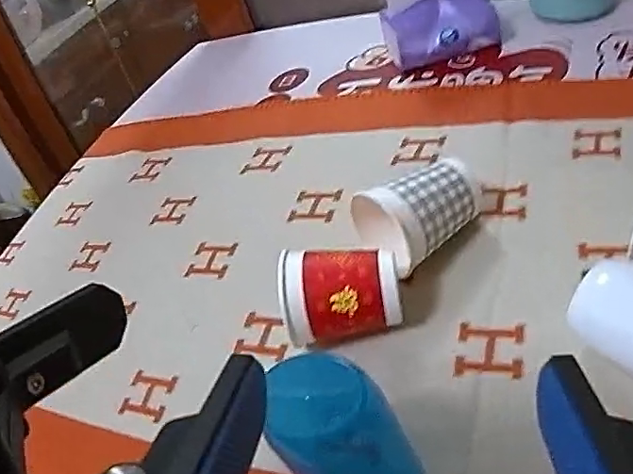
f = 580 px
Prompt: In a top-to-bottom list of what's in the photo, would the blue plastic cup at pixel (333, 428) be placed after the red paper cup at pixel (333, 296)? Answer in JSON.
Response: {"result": "yes"}

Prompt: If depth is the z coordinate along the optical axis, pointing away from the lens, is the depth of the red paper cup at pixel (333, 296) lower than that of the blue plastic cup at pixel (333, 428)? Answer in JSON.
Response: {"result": "no"}

